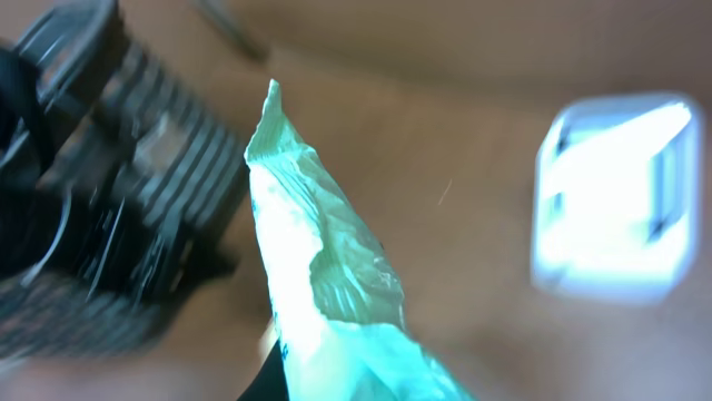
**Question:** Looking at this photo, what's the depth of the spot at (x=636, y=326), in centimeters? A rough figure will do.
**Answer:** about 27 centimeters

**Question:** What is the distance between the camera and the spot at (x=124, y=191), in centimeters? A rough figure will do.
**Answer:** about 40 centimeters

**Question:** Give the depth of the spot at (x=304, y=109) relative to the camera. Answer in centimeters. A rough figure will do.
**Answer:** about 59 centimeters

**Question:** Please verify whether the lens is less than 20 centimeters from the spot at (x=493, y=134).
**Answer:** no

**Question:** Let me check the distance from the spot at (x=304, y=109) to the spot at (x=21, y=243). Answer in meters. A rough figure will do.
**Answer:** about 0.43 meters

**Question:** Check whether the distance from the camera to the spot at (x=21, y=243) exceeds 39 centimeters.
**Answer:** no

